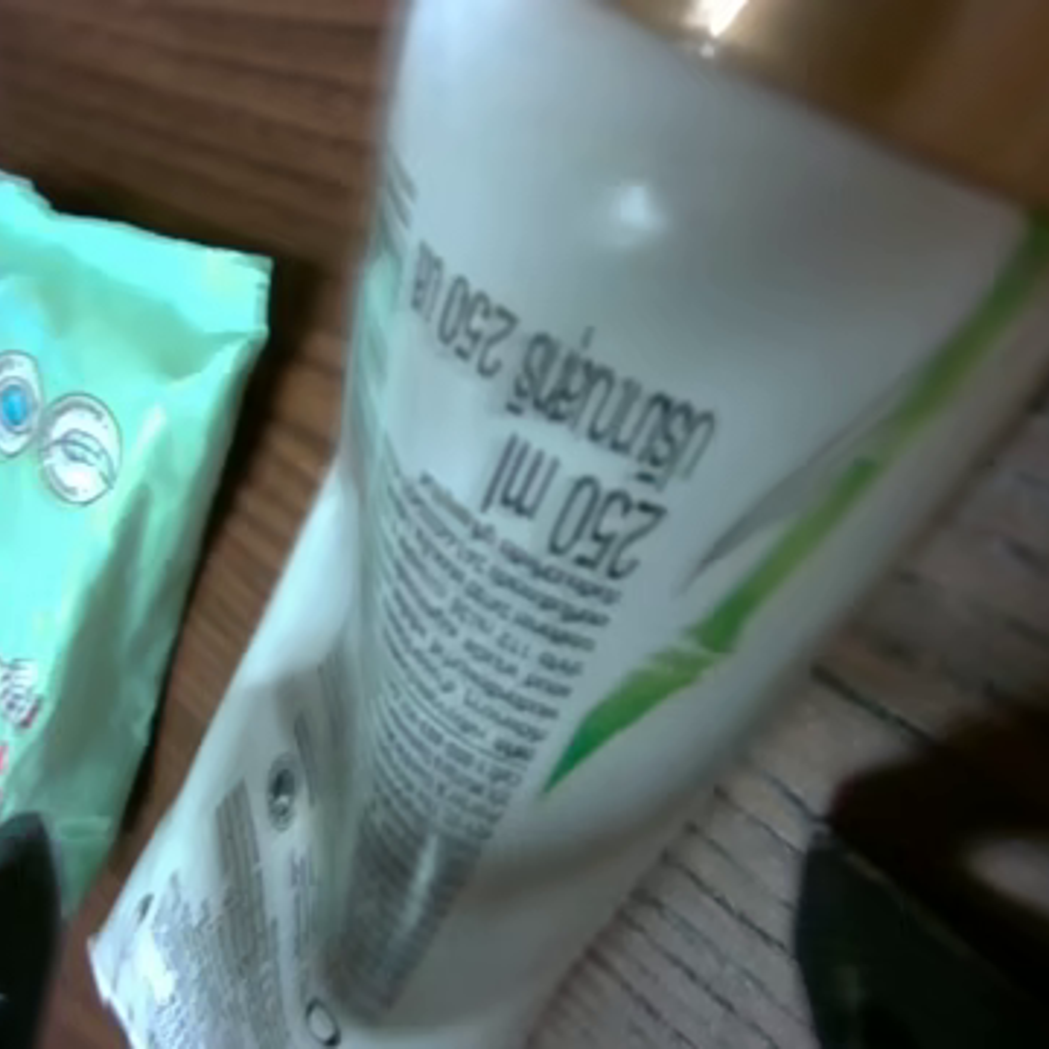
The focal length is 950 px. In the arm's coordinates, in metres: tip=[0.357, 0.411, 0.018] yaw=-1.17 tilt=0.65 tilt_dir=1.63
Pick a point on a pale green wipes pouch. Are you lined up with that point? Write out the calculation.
Pale green wipes pouch: at (56, 333)
Going straight down, the gripper lands at: (423, 867)
Offset right in the image: about -0.066 m
Offset up in the image: about 0.052 m
Image right, in the arm's axes = (cos(yaw), sin(yaw)) = (cos(-1.17), sin(-1.17)) = (0.390, -0.921)
Image up, in the arm's axes = (-sin(yaw), cos(yaw)) = (0.921, 0.390)
Move = offset right * image right + offset up * image up = -0.066 * (0.390, -0.921) + 0.052 * (0.921, 0.390) = (0.022, 0.081) m
Target = tip + move = (0.357, 0.411) + (0.022, 0.081) = (0.379, 0.492) m
Distance to move = sqrt(0.022^2 + 0.081^2) = 0.084 m
Lined up (within 0.02 m)? 0.084 >= 0.02, so no
